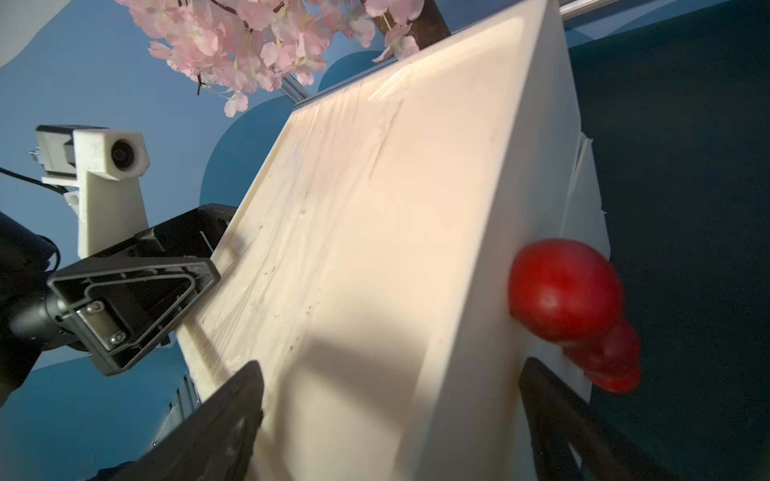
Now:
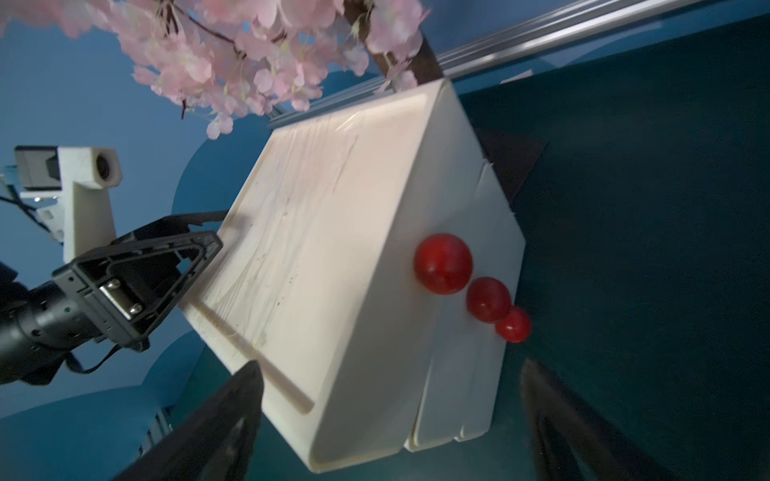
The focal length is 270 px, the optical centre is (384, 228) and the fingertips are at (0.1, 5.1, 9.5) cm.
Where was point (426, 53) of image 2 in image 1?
[433, 18]
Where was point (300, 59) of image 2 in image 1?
[301, 29]
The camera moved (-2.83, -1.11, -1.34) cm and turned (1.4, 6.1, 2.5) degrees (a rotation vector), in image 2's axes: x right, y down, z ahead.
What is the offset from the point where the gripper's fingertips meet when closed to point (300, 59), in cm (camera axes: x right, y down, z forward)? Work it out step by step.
Same point in image 1: (301, 29)
Lens distortion: small
Without the rotation = (301, 29) rotated by (-1.4, -6.1, -2.5) degrees = (261, 36)
Shift in x = 261 - 300 = -39 px
Pixels from centre = 261 - 384 = -123 px
Depth = (focal length * move right - pixels from centre * move ahead) / shift = (270 * (-2.83) - (-123) * (-1.34)) / (-39) = (-764.1 - 164.82) / (-39) = -928.92 / (-39) = 23.8 cm
Right of the camera ~ -7.5 cm
Down from the camera ~ -13.9 cm
From the fingertips = (right, down, depth) - fingertips = (-7.5, -13.9, 23.8) - (0.1, 5.1, 9.5) = (-7.6, -19.0, 14.3) cm
Is that point where the fingertips would close? no
